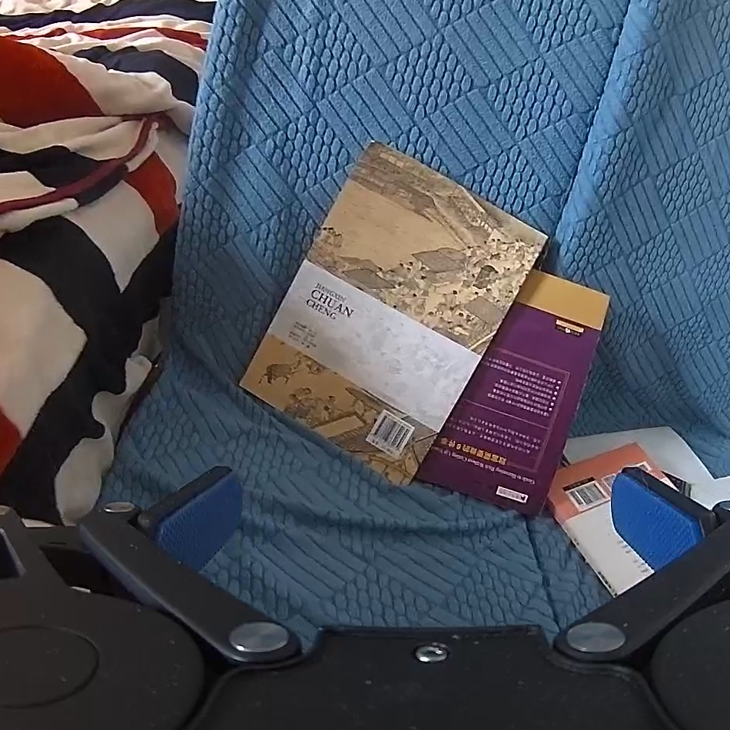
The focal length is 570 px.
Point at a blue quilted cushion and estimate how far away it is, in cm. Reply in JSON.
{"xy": [401, 40], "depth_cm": 45.2}
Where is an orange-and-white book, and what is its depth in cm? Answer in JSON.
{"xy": [595, 502], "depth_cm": 52.7}
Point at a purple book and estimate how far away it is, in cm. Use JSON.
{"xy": [525, 402], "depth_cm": 50.4}
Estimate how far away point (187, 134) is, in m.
0.618
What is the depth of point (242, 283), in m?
0.526
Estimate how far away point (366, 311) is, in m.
0.509
